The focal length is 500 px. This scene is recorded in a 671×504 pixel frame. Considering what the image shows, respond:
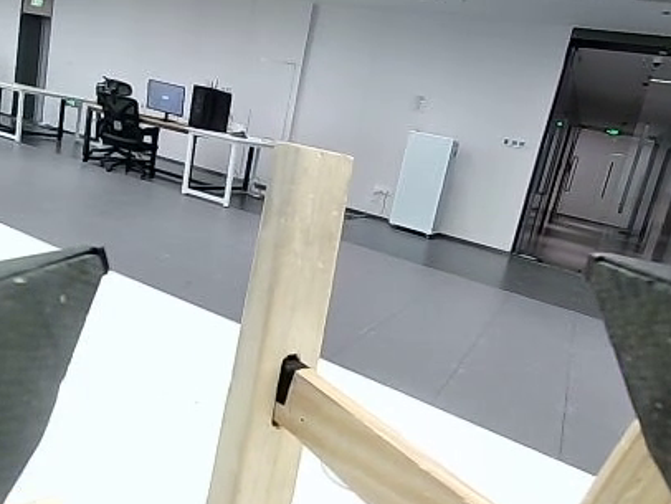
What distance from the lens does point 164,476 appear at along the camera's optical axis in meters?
0.332

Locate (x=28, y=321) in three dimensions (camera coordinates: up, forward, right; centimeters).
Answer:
(-1.0, 7.4, -4.4)

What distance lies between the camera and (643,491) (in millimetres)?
125

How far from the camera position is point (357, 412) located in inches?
7.75

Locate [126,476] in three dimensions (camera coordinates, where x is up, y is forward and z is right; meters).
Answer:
(-0.140, 0.324, -0.130)

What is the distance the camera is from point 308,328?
232 millimetres

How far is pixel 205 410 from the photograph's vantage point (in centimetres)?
41.5

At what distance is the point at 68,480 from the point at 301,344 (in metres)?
0.191

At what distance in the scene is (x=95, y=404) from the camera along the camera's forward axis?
1.289ft

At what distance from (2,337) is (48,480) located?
29.8 cm

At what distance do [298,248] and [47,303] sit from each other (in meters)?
0.143

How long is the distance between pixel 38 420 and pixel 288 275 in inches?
5.58

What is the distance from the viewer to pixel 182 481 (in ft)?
1.087

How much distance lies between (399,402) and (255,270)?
0.325 m

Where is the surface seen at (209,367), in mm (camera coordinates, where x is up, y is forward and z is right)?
(-109, 482, -119)

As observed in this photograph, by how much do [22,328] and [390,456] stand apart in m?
0.141

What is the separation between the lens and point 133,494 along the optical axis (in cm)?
31.1

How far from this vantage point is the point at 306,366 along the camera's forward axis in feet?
0.737
